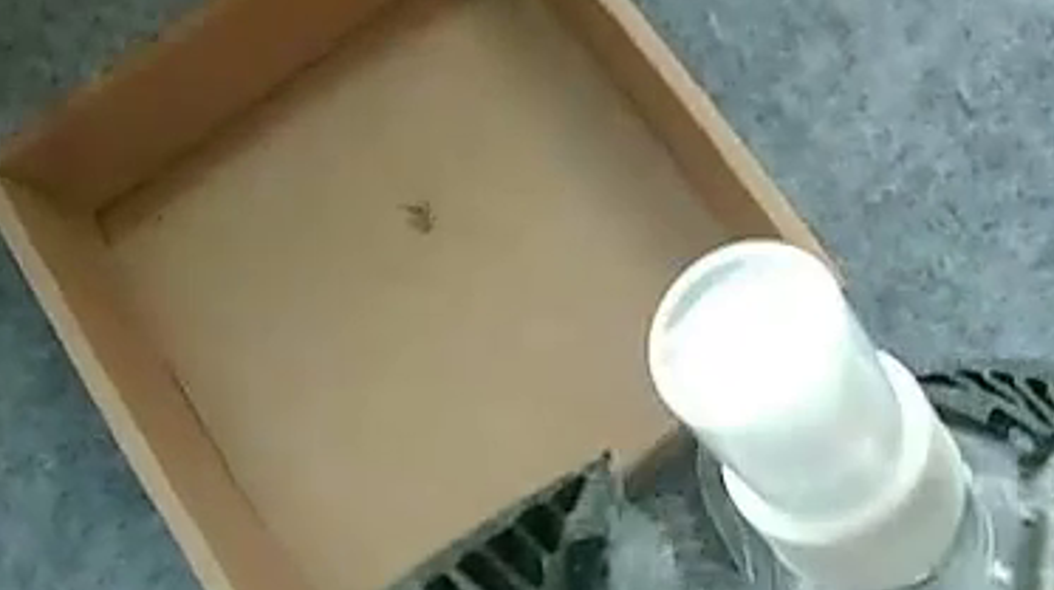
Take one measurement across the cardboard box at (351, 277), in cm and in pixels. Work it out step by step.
Physical size ≈ 15.4 cm
Opposite edges: (117, 439), (673, 57)
Apparent size = √((673 − 117)² + (439 − 57)²) = 675 px
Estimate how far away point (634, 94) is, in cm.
32.8
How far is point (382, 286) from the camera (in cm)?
33.5
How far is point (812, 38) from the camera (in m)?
0.339
